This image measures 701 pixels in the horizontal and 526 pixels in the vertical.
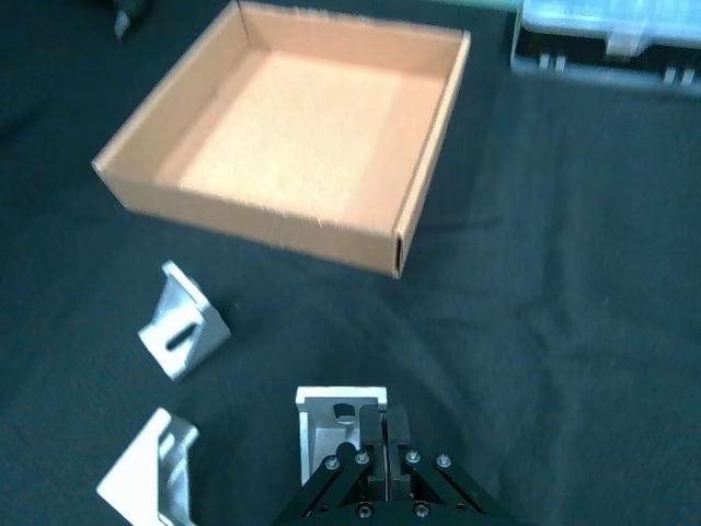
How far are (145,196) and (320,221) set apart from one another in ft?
0.406

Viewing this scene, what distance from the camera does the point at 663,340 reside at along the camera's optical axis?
23.6cm

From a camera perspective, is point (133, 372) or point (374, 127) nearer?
point (133, 372)

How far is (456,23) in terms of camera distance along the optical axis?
0.408m

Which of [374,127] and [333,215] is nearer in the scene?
[333,215]

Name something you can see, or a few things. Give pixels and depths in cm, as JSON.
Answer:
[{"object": "box", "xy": [253, 226], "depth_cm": 26.6}]

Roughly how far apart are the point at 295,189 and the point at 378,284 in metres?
0.094

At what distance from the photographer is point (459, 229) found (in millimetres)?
281

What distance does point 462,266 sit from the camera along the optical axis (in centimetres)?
26.5

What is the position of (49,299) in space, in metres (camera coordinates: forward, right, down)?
(0.263, -0.184, 0.022)

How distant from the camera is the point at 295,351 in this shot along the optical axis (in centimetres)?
24.0

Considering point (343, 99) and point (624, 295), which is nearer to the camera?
point (624, 295)

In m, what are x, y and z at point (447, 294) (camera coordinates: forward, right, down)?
(0.256, 0.058, 0.018)

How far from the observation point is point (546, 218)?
0.927 feet

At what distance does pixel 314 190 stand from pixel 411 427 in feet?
0.549

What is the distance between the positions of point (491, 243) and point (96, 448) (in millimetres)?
249

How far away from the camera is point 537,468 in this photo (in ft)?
0.672

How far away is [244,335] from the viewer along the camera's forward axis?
246mm
